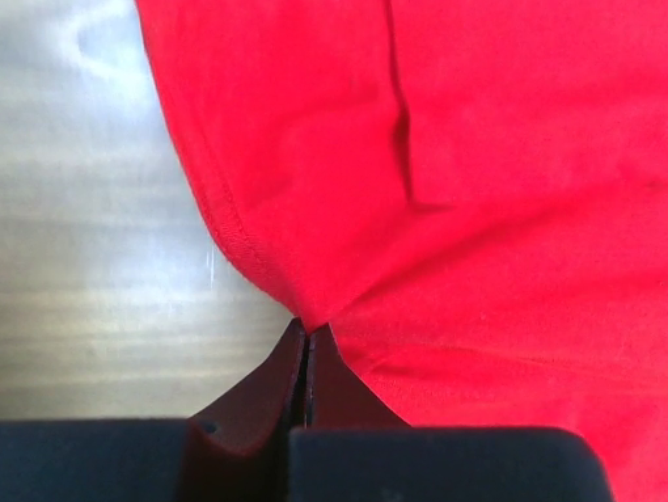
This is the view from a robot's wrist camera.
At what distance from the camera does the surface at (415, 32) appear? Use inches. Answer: 7.1 inches.
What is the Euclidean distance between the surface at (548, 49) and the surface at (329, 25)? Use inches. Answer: 3.2 inches.
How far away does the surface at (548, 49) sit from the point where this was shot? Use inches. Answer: 7.4 inches.
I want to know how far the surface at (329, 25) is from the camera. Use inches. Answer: 7.0 inches.
